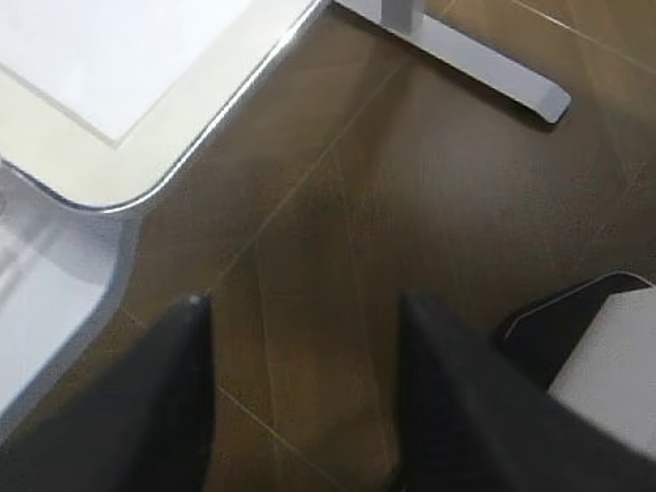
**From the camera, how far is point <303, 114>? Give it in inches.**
51.7 inches

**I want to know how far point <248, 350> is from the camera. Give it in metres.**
1.158 metres

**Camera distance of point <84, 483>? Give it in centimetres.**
6.8 centimetres

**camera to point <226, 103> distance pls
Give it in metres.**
0.310 metres

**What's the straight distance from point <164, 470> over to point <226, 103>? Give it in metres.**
0.238 metres

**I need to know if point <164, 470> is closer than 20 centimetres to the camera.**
yes

